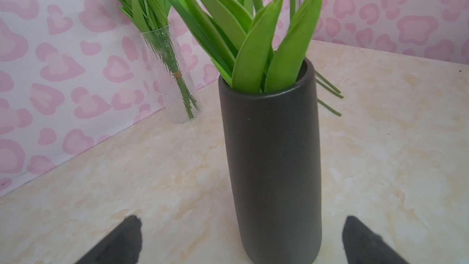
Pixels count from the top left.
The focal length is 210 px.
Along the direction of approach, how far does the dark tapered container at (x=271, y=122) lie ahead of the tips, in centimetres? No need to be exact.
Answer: 5 centimetres ahead.
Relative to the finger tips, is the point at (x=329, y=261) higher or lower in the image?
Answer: In the image, the point at (x=329, y=261) appears lower than the finger tips.
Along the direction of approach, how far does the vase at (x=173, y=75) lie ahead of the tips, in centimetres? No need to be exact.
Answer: 38 centimetres ahead.
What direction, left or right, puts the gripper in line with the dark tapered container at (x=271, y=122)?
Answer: For the dark tapered container at (x=271, y=122), it's right.
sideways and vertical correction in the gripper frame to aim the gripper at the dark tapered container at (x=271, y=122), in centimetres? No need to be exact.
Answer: Move 2 centimetres to the right and 2 centimetres up.
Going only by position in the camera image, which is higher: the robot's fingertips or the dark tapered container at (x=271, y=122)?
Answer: The dark tapered container at (x=271, y=122) is higher in the camera image.
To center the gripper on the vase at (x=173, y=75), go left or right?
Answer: Pretty sure it's left.
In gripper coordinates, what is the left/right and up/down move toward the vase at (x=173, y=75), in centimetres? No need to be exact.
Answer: The alignment correction needed for the vase at (x=173, y=75) in the end effector's frame is 14 centimetres to the left and 6 centimetres down.
